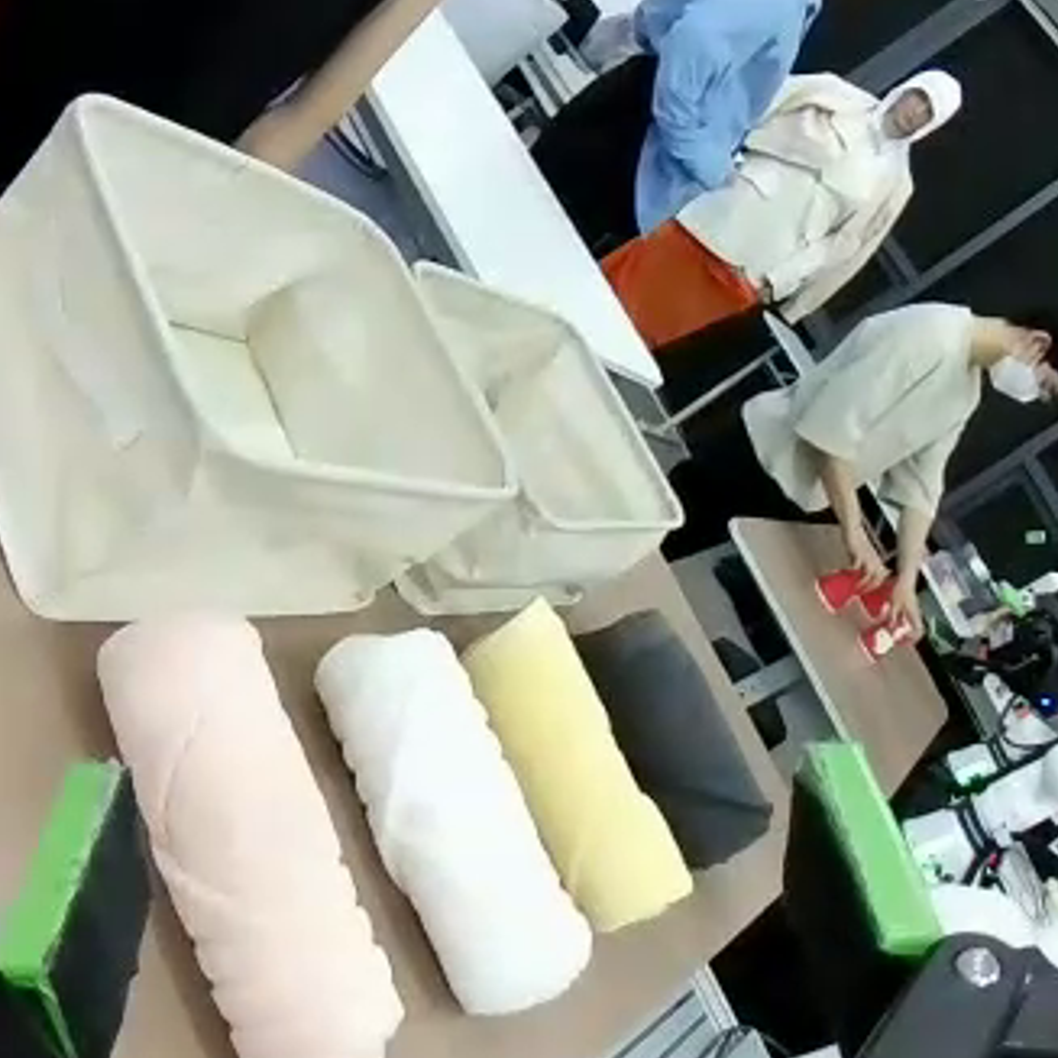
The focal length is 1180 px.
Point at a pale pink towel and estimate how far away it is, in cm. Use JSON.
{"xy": [247, 859], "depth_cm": 45.1}
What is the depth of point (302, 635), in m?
0.664
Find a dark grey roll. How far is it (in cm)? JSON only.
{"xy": [687, 761], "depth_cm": 86.4}
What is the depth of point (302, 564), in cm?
60.8
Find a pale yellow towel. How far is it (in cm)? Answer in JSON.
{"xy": [616, 852], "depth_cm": 69.4}
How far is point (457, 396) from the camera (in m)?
0.721
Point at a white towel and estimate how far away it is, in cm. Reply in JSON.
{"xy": [448, 813], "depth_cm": 58.0}
